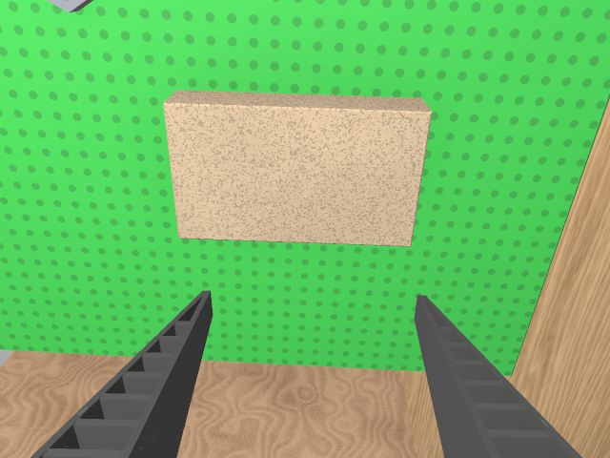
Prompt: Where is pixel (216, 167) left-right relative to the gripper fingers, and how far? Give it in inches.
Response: 1.8 inches left.

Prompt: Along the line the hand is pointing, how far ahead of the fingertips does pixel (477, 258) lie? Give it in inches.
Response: Approximately 4.7 inches.

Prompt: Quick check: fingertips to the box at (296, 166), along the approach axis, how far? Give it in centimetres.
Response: Approximately 9.1 centimetres.

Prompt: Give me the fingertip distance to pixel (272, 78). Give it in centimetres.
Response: Approximately 12.8 centimetres.

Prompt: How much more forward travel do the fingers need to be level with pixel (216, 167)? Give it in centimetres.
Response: Approximately 9.1 centimetres.

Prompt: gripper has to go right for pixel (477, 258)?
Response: Yes.

